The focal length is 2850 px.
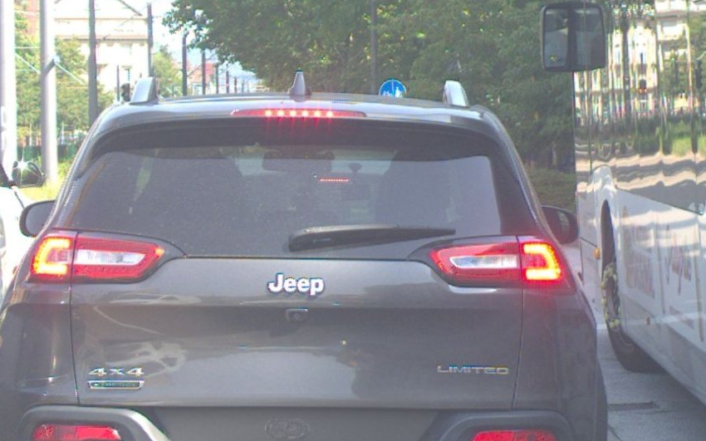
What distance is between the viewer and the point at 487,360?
7.88 metres

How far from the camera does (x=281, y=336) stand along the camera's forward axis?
7.81m

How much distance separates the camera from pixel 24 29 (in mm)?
46469

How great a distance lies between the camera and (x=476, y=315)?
786cm

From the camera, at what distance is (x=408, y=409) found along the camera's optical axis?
7854mm

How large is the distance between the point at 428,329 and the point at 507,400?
30 cm

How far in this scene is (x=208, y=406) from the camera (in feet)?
25.7

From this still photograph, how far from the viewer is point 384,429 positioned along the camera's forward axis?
7918 millimetres

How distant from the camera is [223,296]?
7822 millimetres

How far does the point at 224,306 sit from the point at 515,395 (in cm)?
84

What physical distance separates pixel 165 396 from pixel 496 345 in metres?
0.92

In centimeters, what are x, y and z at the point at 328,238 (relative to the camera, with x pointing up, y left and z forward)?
(-5, 7, 793)

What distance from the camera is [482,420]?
25.7 feet

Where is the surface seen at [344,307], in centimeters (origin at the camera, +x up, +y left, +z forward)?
(-24, 2, 783)

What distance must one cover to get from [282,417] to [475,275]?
66 centimetres

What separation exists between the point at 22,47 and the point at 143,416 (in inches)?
1536

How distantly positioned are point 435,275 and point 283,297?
0.43 meters

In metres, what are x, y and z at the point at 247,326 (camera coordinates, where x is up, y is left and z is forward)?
(-0.29, 0.29, 7.87)
